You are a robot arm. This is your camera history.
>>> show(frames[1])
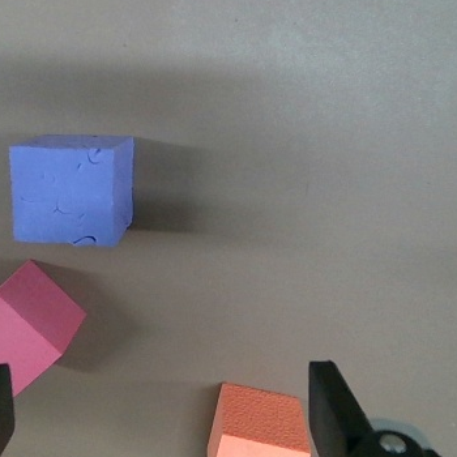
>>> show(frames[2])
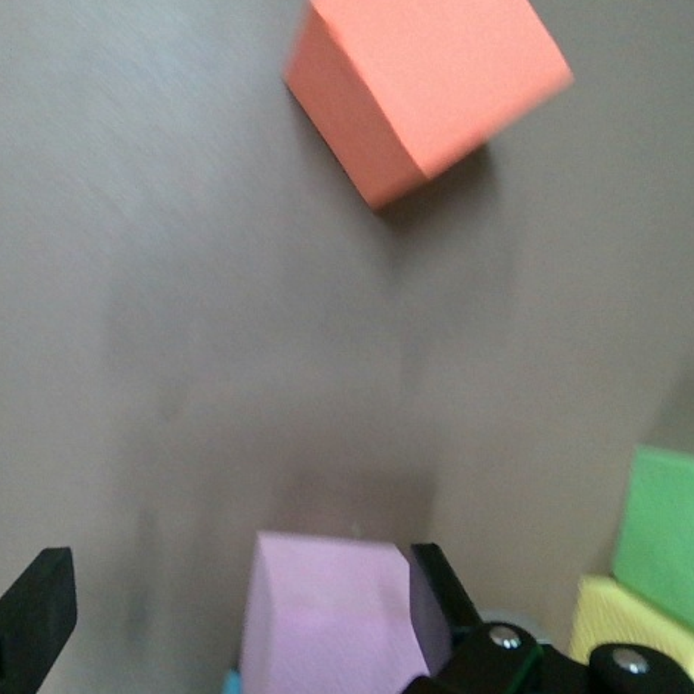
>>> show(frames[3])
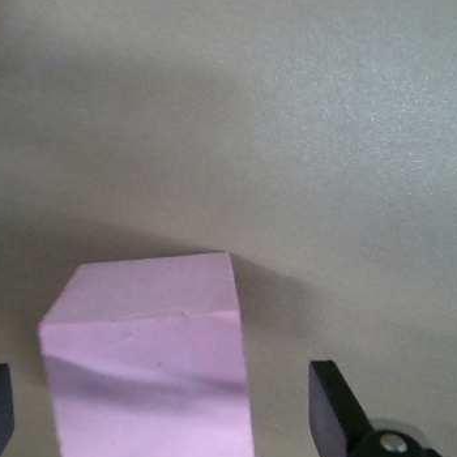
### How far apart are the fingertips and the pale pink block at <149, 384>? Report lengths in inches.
0.3

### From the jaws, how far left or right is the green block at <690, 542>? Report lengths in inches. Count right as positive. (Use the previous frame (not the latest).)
6.7

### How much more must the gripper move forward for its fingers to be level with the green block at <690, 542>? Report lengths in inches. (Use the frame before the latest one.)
2.0

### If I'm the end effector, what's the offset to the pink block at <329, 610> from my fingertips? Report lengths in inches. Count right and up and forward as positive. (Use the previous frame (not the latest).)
(1.0, -1.0, 0.4)

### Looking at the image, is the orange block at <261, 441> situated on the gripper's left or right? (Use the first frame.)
right

